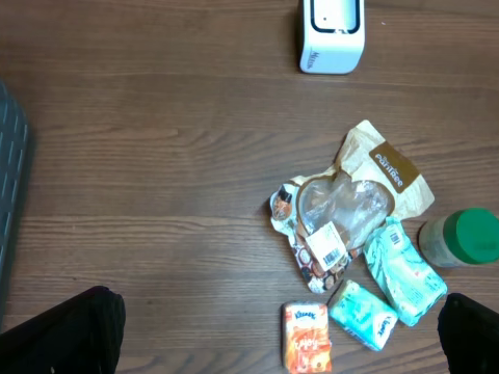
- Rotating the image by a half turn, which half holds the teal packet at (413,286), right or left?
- left
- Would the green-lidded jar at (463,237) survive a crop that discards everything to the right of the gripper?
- no
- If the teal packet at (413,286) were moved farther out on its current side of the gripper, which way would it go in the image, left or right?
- right
